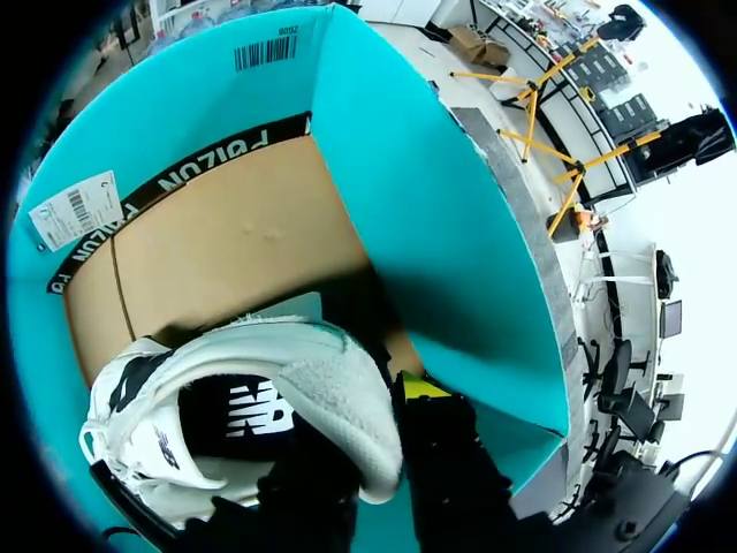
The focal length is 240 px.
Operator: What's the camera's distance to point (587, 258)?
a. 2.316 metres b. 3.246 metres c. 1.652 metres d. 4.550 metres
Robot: c
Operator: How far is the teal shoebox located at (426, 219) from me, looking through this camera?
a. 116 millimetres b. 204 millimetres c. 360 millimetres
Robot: a
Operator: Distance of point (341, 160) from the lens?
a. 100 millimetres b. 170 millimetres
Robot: b
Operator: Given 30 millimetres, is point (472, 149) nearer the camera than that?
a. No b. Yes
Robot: a
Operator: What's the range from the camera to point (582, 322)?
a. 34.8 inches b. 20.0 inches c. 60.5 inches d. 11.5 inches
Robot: c
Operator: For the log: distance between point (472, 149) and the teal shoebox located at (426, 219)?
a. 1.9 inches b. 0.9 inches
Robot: a
